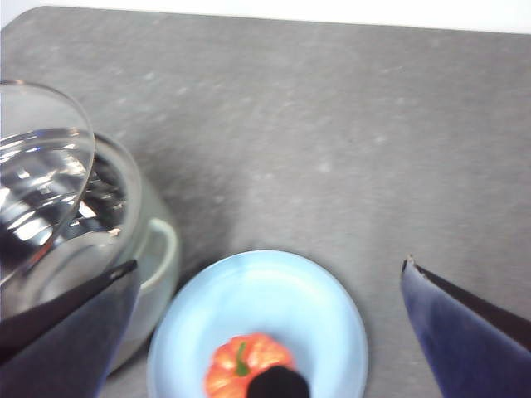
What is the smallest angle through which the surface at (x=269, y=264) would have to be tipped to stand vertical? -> 43°
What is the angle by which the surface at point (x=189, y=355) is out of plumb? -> 79°
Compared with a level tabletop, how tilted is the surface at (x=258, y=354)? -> 2°
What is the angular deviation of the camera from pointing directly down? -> 36°
